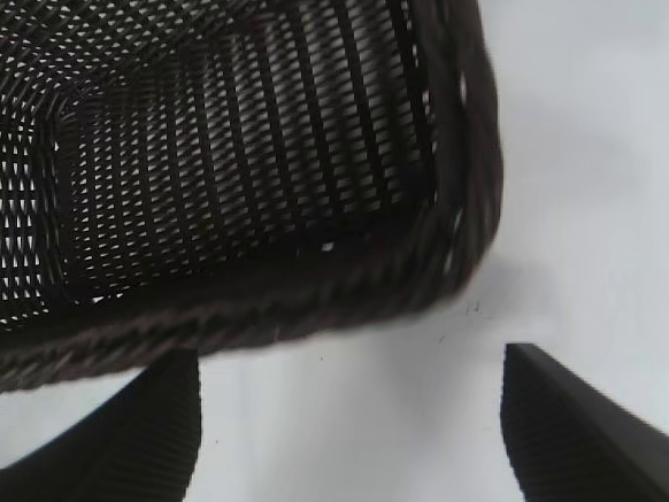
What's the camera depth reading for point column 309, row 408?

Depth: 32.5 cm.

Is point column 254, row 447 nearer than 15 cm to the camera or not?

no

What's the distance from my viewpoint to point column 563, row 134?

Roughly 29.9 cm.

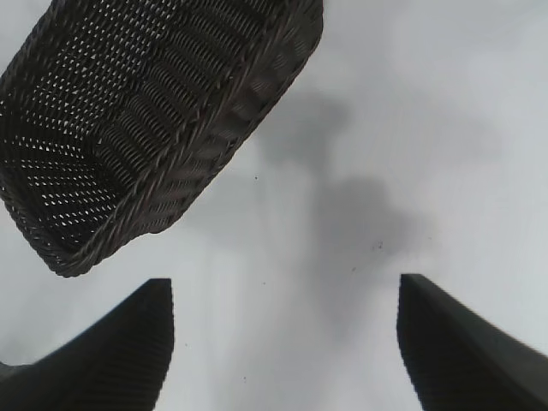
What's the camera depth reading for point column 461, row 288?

Depth: 27.6 cm.

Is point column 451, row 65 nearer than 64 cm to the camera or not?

yes

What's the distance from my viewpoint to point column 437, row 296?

Roughly 10.3 cm.

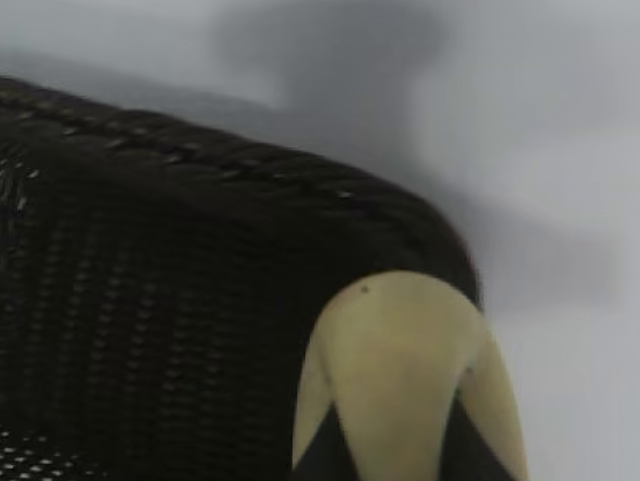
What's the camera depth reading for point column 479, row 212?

Depth: 30.5 cm.

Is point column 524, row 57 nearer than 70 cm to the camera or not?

yes

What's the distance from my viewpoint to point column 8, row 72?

Roughly 41.2 cm.

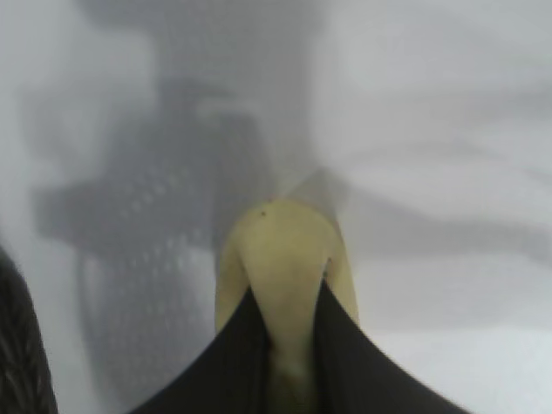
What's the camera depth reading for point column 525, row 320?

Depth: 13.5 cm.

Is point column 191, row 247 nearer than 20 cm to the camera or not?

yes

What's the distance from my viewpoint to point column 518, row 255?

Roughly 13.1 cm.

